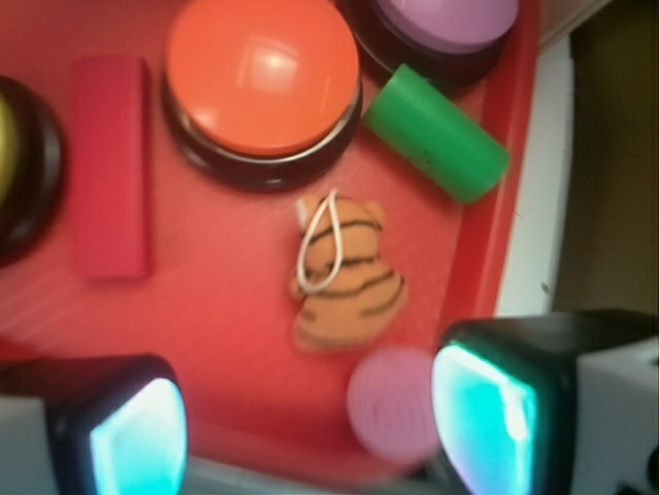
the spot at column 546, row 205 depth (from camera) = 177 mm.
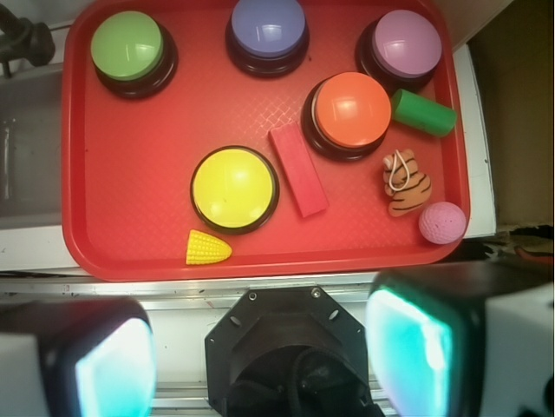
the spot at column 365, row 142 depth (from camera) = 265 mm.
